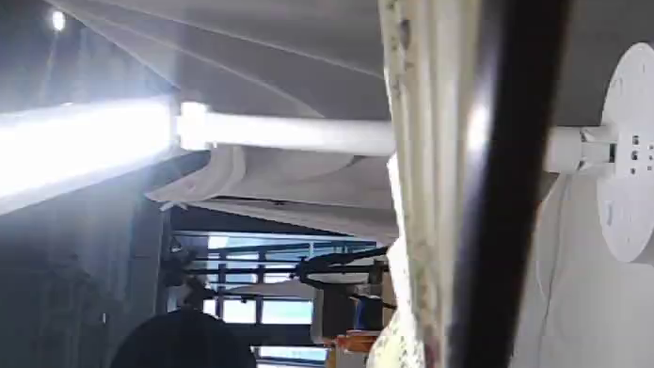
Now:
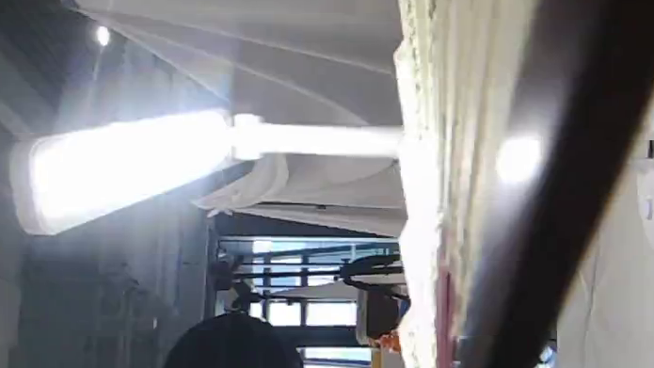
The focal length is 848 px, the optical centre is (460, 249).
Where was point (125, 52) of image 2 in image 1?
[81, 38]
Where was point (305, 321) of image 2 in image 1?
[259, 319]
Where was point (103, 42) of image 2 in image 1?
[58, 28]
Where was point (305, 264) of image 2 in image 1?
[261, 261]
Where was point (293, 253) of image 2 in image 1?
[249, 249]
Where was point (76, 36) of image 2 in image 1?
[30, 19]
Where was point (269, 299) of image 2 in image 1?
[223, 296]
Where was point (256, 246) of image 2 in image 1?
[212, 241]
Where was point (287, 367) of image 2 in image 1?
[240, 366]
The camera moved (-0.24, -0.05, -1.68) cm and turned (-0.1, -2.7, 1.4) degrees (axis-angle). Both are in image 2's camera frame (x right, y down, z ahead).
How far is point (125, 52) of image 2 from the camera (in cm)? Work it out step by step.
Same point in image 1: (81, 38)
Lens distortion: small
Without the rotation = (81, 38) rotated by (0.1, 2.7, -1.4) degrees = (123, 49)
Shift in y = 49 − 52 = -3 px, too small to triangulate
Depth ≈ 473.6 cm
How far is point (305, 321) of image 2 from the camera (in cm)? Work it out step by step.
Same point in image 1: (259, 319)
Lens distortion: small
Without the rotation = (259, 319) rotated by (0.1, 2.7, -1.4) degrees = (303, 321)
Shift in x = 303 − 305 = -2 px, too small to triangulate
Depth ≈ 515.6 cm
